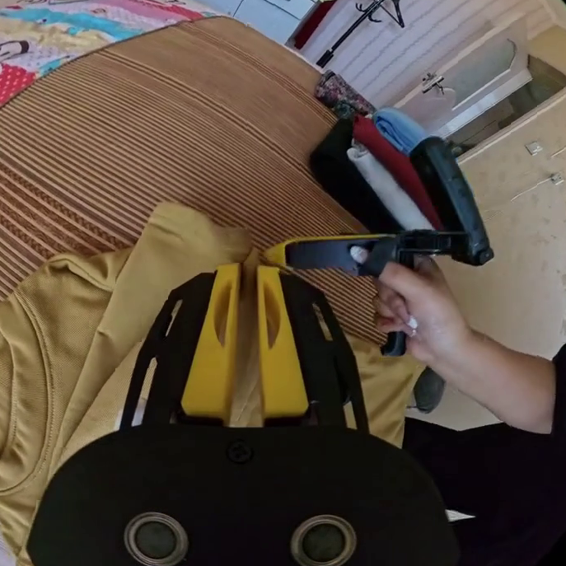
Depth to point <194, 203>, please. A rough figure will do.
9 inches
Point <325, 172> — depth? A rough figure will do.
15 inches
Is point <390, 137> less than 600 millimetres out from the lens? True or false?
True
